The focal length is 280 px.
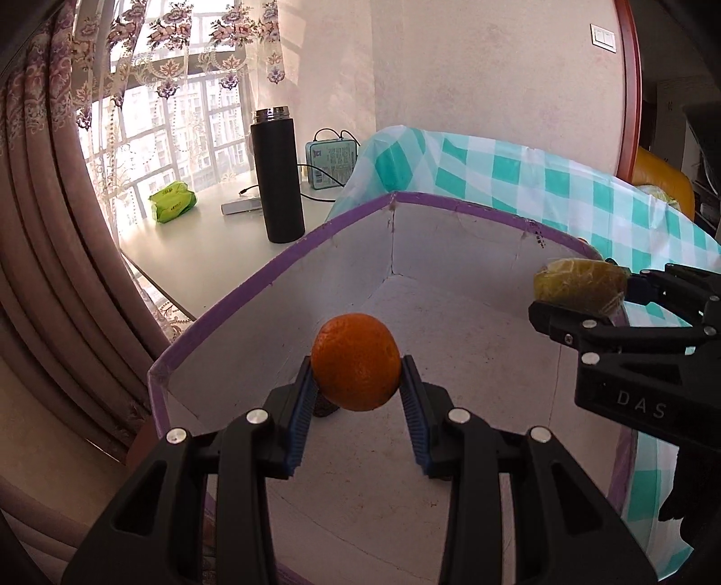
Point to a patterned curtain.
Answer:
[54,225]

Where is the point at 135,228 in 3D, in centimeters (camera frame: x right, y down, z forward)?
(-65.3, -19.8, 59.8)

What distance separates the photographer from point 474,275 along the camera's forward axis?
1.015 feet

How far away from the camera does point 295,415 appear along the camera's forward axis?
0.077 metres

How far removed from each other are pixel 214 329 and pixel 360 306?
0.621 ft

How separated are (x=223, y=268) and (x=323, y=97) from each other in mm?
707

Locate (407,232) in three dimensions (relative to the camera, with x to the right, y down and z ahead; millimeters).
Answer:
(58, -77, 325)

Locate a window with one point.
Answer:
(189, 122)

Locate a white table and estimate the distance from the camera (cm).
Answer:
(194, 252), 43.4 cm

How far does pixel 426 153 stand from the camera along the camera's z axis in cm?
38.7

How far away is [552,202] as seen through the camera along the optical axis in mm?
420

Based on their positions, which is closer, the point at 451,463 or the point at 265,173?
the point at 451,463

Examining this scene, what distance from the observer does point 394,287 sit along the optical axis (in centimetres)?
34.9

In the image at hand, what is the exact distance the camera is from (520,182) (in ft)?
1.456

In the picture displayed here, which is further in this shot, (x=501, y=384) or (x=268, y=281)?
(x=501, y=384)

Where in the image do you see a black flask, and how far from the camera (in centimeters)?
(277, 176), 36.9 centimeters

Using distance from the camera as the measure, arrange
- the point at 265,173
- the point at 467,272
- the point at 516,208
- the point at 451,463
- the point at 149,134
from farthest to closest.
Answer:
1. the point at 149,134
2. the point at 516,208
3. the point at 265,173
4. the point at 467,272
5. the point at 451,463

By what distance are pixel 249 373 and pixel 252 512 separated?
0.583 ft

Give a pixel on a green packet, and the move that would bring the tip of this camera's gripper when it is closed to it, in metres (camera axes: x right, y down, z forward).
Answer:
[174,203], offset (-0.496, -0.285, 0.463)

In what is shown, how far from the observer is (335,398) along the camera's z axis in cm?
10.2

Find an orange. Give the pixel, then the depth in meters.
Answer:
(356,362), 0.098 meters

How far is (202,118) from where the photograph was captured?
811mm

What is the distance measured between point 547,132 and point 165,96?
3.897ft
